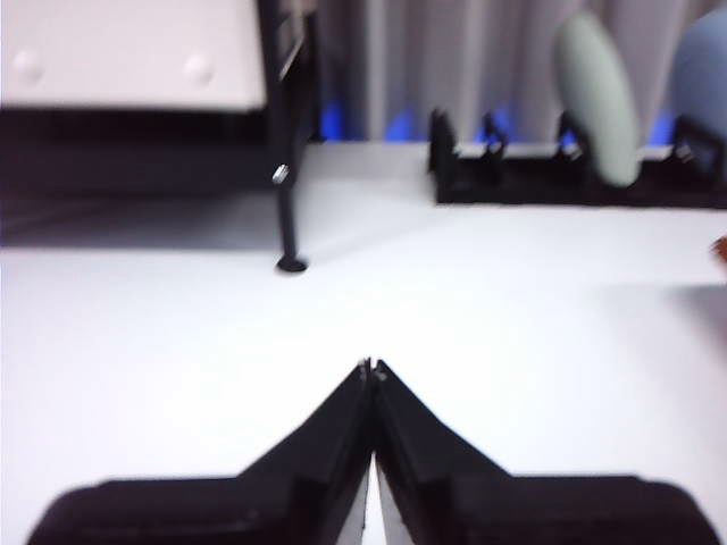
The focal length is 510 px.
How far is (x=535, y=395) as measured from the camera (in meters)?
0.331

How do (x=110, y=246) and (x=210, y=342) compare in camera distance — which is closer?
(x=210, y=342)

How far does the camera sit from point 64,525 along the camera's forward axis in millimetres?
52

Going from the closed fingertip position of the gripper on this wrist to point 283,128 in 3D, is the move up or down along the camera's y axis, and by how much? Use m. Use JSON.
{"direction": "up", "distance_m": 0.133}

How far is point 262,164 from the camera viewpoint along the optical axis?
1.266 feet

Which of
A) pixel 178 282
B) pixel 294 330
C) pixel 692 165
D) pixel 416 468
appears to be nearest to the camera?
pixel 416 468

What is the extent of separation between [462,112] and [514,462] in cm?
57.3

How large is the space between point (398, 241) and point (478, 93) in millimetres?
351

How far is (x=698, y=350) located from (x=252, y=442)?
0.314 meters

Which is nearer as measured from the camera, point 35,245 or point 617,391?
point 617,391

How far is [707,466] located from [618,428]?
0.156 feet

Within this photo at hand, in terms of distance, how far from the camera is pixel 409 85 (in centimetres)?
75.0

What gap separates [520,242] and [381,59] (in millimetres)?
353

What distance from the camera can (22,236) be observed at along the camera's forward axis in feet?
1.607

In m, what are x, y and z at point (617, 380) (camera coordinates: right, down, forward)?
(0.163, 0.071, 0.345)

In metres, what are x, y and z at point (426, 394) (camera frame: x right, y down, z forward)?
(0.035, 0.078, 0.331)

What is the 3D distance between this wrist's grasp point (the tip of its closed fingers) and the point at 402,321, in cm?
26.1

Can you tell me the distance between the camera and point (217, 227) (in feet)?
1.689

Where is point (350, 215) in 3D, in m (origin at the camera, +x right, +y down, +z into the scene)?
(-0.023, -0.062, 0.547)

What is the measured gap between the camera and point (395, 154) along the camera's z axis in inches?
28.02

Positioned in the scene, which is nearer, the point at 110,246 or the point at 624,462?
the point at 624,462

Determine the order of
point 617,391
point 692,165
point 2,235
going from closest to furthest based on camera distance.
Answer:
1. point 617,391
2. point 2,235
3. point 692,165

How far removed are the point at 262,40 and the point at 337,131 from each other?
17.01 inches

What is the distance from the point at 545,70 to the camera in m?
0.714

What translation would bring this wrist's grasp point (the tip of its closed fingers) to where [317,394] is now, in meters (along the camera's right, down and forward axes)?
(-0.035, 0.050, 0.196)

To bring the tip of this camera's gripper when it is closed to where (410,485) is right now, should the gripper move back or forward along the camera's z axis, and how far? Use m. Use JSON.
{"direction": "back", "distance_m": 0.055}

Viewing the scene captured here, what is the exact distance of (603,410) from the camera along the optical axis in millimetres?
322
